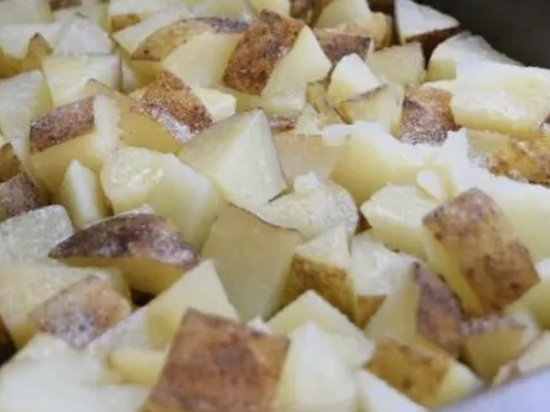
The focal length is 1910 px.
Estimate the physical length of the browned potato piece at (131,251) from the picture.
29 millimetres.
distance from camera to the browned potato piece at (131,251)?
385 millimetres.
